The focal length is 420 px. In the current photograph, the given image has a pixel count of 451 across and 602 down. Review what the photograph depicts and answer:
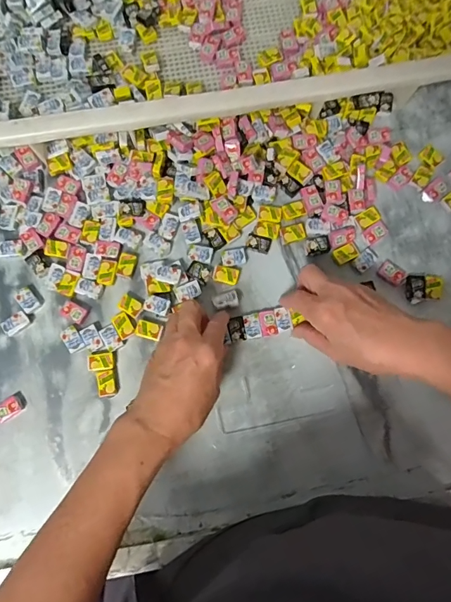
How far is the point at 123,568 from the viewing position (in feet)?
1.29

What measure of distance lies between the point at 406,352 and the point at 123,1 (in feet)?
1.59

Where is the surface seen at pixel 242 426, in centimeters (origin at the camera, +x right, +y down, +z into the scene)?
(1.7, 12.8, 42.3)

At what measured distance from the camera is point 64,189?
45.9 cm

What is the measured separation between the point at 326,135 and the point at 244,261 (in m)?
0.17

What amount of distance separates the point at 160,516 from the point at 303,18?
556 millimetres

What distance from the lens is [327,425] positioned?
1.391 feet

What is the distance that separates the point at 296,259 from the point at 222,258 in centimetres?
8.2

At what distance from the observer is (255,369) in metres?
0.43

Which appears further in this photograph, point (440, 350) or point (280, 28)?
point (280, 28)

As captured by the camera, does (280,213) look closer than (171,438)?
No

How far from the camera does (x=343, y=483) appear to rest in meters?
0.41

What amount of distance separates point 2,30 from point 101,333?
1.138 feet

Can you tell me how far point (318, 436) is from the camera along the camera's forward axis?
1.385 feet

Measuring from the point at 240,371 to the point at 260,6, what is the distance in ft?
1.40

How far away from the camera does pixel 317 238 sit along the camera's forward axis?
0.45m

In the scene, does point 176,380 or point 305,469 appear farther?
point 305,469

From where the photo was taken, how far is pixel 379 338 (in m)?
0.34

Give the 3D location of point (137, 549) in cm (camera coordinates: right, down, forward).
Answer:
(-8.5, 23.7, 39.8)

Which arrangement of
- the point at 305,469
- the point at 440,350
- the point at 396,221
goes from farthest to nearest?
the point at 396,221 > the point at 305,469 > the point at 440,350

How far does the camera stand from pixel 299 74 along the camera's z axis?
438 mm

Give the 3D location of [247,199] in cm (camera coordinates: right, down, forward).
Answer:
(2.5, -11.1, 45.7)

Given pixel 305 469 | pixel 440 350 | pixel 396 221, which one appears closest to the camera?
pixel 440 350
